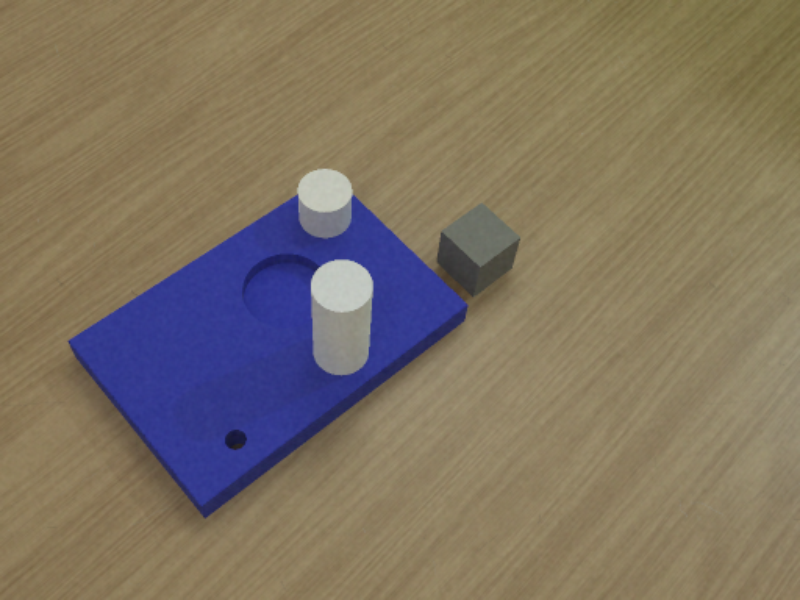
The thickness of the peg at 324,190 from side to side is 2.6 cm.
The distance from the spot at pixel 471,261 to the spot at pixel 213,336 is 12.4 cm.
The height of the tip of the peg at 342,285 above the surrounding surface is 5.5 cm.
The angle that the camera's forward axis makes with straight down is 32 deg.
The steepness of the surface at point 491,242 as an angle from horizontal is 0 deg.
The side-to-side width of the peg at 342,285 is 2.5 cm.
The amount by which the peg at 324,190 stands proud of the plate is 2.1 cm.
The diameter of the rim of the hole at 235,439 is 0.9 cm.
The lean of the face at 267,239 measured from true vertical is 90 deg.
